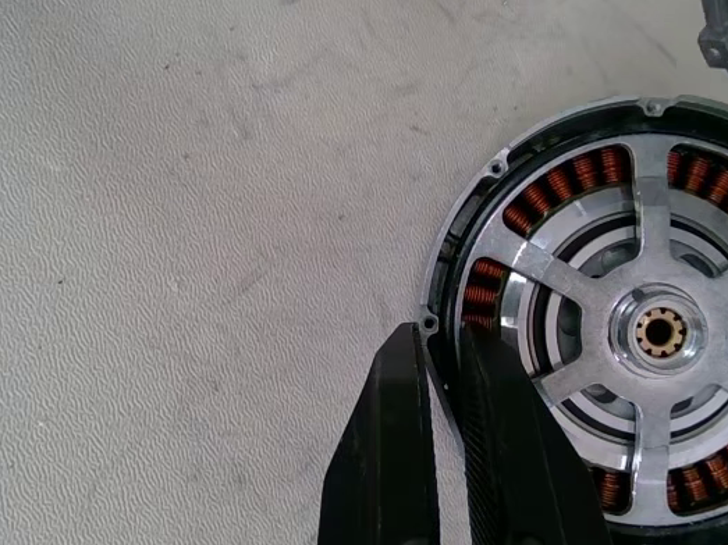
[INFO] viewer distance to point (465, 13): 136 mm
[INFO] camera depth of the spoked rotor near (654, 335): 95 mm
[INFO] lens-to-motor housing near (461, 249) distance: 102 mm
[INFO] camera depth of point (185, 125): 120 mm
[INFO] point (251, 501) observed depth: 117 mm
